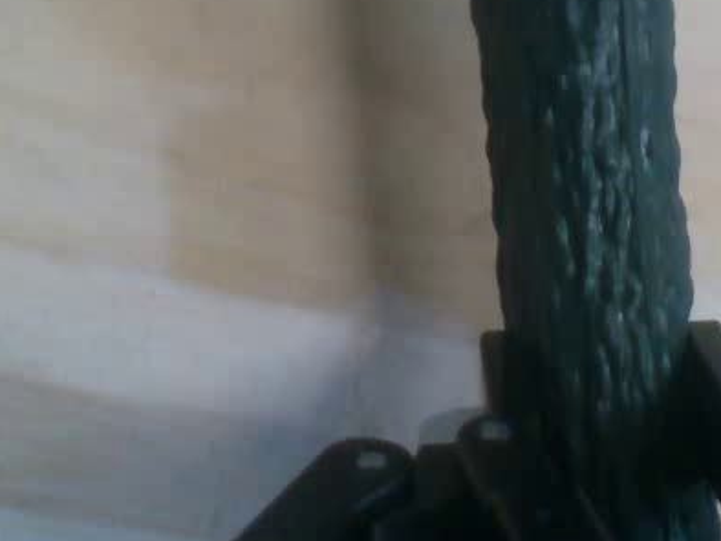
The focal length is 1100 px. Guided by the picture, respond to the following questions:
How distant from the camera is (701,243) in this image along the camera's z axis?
26.1 cm

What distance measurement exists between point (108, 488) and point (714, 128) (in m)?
0.161

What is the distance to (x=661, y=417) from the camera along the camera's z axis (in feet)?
0.535

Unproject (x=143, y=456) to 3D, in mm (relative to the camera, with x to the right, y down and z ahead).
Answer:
(-44, 38, 231)

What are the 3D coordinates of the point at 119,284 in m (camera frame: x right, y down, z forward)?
(-0.050, 0.003, 0.232)

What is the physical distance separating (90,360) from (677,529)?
0.123 m

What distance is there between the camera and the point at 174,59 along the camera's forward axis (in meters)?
0.237

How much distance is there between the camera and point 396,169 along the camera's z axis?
0.246 metres

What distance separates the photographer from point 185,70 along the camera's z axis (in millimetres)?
237

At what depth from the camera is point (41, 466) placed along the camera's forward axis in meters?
0.227

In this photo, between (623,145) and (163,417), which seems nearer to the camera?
(623,145)

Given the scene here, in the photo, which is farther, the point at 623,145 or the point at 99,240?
the point at 99,240

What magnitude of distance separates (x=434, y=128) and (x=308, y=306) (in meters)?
0.050

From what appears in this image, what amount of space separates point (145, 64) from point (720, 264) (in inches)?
5.53

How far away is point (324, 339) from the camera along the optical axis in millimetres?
240

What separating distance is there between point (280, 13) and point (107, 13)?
37 mm

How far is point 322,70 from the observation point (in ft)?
0.801

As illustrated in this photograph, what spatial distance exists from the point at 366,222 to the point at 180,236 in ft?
0.133

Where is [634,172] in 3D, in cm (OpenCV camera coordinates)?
(4.0, -1.4, 16.2)

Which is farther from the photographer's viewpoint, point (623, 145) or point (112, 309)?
point (112, 309)

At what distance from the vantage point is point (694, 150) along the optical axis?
0.862ft
